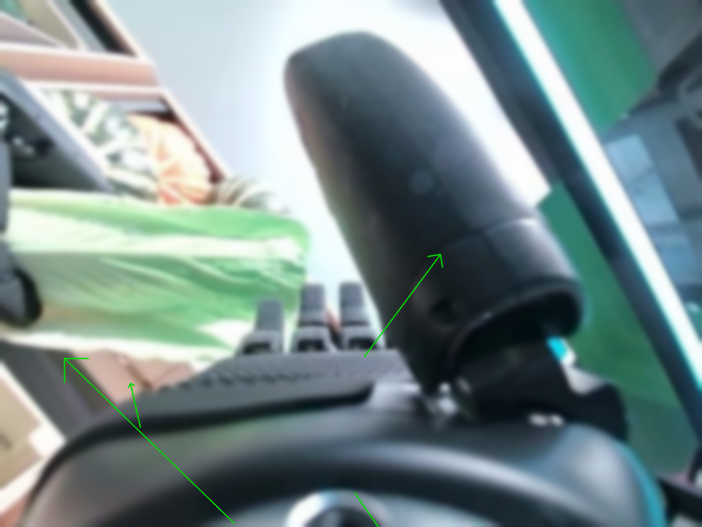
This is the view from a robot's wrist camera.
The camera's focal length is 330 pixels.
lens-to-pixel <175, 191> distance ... 62.1 centimetres
